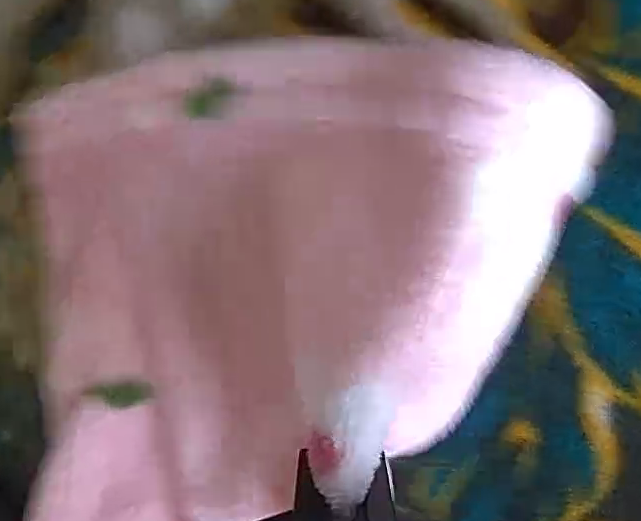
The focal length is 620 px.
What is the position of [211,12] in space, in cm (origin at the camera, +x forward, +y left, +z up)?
(15.6, 2.9, 6.8)

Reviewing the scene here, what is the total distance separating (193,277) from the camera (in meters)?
0.165

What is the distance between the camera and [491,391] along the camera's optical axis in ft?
0.436

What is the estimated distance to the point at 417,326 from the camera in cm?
12.5

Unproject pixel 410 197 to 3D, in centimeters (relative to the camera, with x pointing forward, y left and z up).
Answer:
(12.5, -1.8, 1.3)

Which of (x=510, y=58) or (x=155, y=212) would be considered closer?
(x=510, y=58)

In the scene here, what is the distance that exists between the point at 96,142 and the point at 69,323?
0.199ft

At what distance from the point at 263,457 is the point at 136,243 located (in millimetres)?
72

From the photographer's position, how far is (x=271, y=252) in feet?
0.487

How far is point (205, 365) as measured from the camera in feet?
0.546

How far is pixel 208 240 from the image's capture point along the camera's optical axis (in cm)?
16.1

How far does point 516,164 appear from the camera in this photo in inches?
4.59

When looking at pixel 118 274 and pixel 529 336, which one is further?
pixel 118 274

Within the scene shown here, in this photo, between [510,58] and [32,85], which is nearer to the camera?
[510,58]

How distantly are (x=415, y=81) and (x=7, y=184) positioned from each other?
0.170m

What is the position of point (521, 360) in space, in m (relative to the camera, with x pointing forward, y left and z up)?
(0.128, -0.044, -0.021)

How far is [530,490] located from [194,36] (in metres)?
0.145

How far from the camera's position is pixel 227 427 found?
0.539 ft

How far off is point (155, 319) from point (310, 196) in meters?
0.065

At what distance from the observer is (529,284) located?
0.410 feet

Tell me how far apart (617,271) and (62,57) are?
181mm
